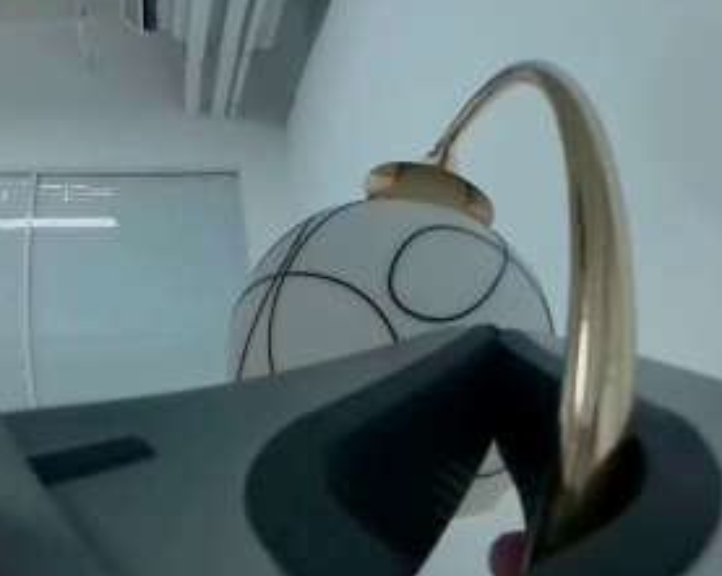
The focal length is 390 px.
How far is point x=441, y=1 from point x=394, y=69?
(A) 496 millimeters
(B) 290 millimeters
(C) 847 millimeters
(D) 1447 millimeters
B

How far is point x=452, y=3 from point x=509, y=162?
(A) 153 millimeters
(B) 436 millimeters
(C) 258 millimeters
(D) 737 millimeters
B

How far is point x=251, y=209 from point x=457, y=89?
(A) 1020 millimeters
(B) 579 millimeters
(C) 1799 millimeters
C

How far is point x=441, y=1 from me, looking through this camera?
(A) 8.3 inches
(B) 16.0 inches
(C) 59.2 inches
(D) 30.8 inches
D

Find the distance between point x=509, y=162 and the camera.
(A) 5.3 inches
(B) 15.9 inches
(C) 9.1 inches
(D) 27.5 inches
D

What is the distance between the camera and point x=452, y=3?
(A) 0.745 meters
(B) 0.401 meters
A

